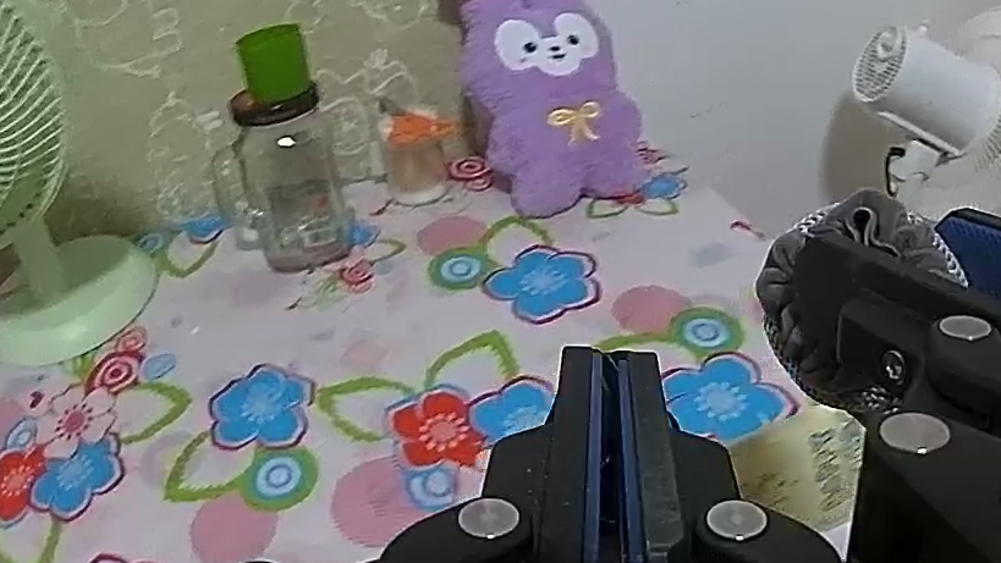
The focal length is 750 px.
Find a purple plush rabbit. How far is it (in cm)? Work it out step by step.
Location: (539, 67)
Edges: (485, 111), (615, 70)
Span in pixels = sqrt((615 - 485)**2 + (111 - 70)**2) = 136 px
True span ~ 11.7 cm
Distance = focal length * true span / span in pixels = 750 * 11.7 / 136 = 64.5 cm
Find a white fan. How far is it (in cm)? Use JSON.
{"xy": [994, 106], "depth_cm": 74.0}
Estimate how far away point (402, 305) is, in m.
0.521
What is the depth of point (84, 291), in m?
0.500
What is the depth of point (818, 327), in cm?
12.5
